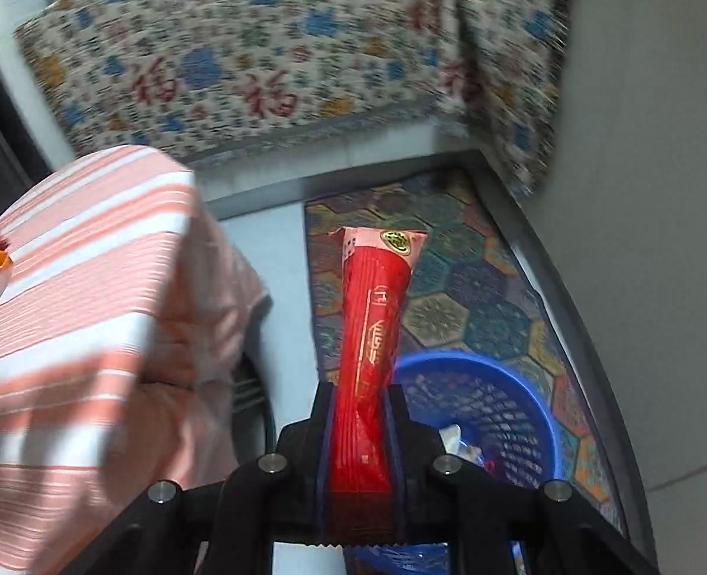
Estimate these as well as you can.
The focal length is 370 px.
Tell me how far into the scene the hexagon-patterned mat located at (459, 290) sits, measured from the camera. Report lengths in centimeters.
About 73.5cm.
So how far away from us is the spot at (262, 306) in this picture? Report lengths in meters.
About 0.798m.
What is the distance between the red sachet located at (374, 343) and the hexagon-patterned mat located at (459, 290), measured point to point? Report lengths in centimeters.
About 65.0cm.
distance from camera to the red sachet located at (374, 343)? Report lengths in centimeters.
About 12.1cm.
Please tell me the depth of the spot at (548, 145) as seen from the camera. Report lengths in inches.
About 20.1in.
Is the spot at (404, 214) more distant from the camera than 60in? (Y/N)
N.
